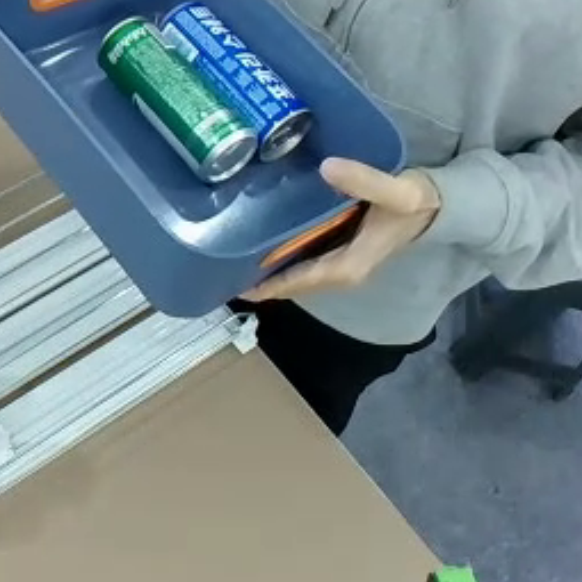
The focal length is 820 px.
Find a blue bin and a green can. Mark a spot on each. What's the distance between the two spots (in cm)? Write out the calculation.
Blue bin: pixel (119, 192), depth ≈ 49.3 cm
Green can: pixel (215, 142), depth ≈ 54.1 cm
Offset across the image ≈ 7.5 cm
Depth offset = 54.1 - 49.3 = 4.8 cm
Straight-line distance = sqrt(offset across the image^2 + depth offset^2) = sqrt(7.5^2 + 4.8^2) = 8.9 cm
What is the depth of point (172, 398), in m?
0.759
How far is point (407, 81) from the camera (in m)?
0.588
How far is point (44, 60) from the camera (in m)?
0.607
